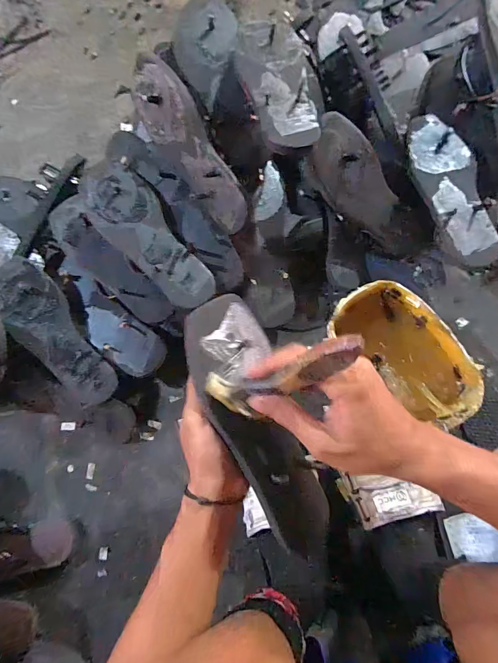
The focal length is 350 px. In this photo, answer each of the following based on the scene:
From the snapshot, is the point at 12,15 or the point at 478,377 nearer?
the point at 478,377

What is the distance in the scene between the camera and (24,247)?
53.4cm

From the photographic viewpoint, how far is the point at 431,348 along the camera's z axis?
48.1cm

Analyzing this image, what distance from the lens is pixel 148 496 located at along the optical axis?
563 mm

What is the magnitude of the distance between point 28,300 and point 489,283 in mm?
683

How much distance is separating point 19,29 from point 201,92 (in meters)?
0.539

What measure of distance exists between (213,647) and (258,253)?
1.400 feet

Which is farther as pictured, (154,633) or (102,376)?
(102,376)

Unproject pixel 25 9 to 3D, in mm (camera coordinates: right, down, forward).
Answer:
(-460, -662, 723)

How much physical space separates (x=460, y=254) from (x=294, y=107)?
271mm

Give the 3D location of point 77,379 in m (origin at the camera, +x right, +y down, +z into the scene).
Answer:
(-0.256, 0.072, 0.525)

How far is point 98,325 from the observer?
53.5 centimetres

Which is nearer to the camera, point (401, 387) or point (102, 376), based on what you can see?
point (401, 387)

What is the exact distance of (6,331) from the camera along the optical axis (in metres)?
0.485

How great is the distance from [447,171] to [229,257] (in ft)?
1.032

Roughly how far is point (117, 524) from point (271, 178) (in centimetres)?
57.8

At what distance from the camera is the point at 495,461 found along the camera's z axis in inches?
10.34

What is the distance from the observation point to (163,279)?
45.9 centimetres

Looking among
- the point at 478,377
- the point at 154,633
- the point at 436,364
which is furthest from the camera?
the point at 436,364

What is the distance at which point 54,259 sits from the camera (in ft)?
1.793

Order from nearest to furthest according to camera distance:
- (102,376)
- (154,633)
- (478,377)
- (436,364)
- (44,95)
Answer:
(154,633)
(478,377)
(436,364)
(102,376)
(44,95)

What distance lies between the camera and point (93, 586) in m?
0.529

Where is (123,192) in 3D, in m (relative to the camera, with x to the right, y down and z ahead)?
(-0.170, -0.188, 0.475)
